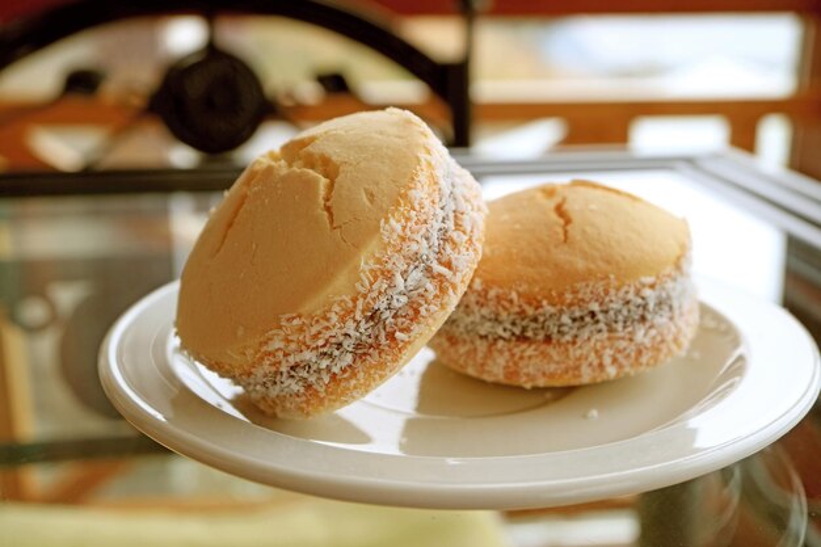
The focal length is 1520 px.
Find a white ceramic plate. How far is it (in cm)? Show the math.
Location: (483, 419)
Edges: (137, 424), (808, 408)
Size in the image = sqrt((808 - 137)^2 + (424 - 408)^2) = 671 px
Actual size: about 15.3 cm
Distance from the camera = focal length * actual size / size in the image = 1520 * 15.3 / 671 = 34.7 cm
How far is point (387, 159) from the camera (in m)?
0.346
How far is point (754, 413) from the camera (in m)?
0.336
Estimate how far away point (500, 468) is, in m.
0.310
